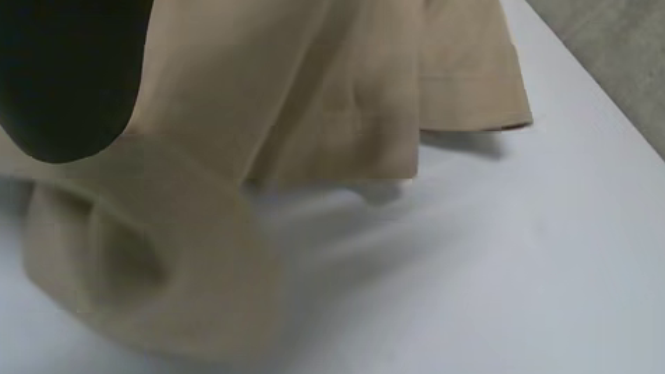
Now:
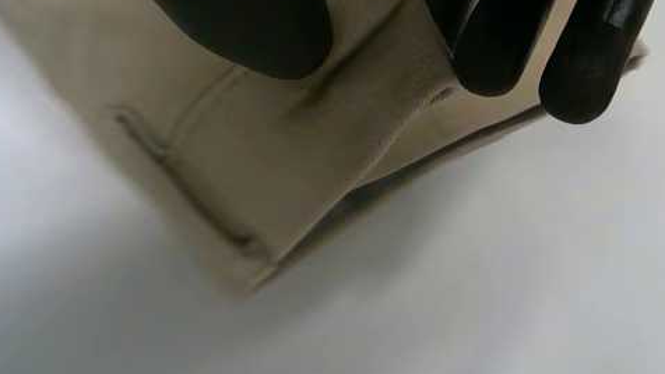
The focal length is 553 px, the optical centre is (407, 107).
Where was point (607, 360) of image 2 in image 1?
out of view
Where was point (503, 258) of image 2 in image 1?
out of view
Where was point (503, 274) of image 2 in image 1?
out of view
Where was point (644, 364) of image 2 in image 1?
out of view
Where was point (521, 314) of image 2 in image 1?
out of view
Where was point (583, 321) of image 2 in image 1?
out of view
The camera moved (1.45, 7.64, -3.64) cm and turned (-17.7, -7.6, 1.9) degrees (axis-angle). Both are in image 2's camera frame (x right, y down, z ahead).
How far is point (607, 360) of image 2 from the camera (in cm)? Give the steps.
Same point in image 1: out of view, so can't triangulate
Estimated depth ≈ 25.2 cm
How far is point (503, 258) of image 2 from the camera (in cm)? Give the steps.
Same point in image 1: out of view, so can't triangulate
Estimated depth ≈ 24.9 cm
